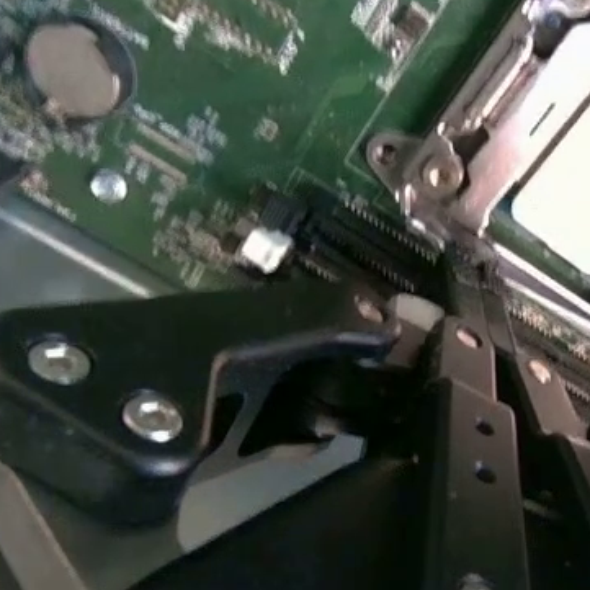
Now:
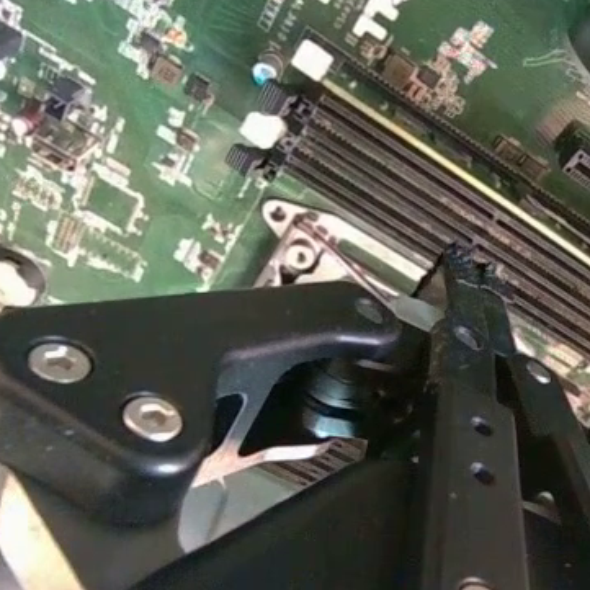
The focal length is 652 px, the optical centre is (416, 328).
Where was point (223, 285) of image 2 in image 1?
[421, 73]
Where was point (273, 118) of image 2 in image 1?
out of view
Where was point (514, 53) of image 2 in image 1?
out of view
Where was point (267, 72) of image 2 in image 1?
out of view
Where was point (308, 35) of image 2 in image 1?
out of view
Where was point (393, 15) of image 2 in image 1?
out of view
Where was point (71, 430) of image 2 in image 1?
on the gripper
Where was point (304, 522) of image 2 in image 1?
on the gripper
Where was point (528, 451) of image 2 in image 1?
on the gripper
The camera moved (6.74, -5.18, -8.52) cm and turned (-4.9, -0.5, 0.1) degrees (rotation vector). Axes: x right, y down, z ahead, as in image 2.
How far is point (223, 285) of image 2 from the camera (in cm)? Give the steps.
In image 1: (421, 73)
Lens distortion: small
With the camera's turn undone = (421, 73) rotated by (4.9, 0.5, -0.1) degrees = (426, 6)
Parallax in y = 6 - 285 = -279 px
Pixels from centre = 6 - 328 = -322 px
Depth = (focal length * move down - pixels from centre * move ahead) / parallax = (652 * (-5.18) - (-322) * (-8.52)) / (-279) = (-3377.36 - 2743.44) / (-279) = -6120.8 / (-279) = 21.9 cm
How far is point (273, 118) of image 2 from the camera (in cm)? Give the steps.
In image 1: out of view, so can't triangulate
Estimated depth ≈ 16.6 cm
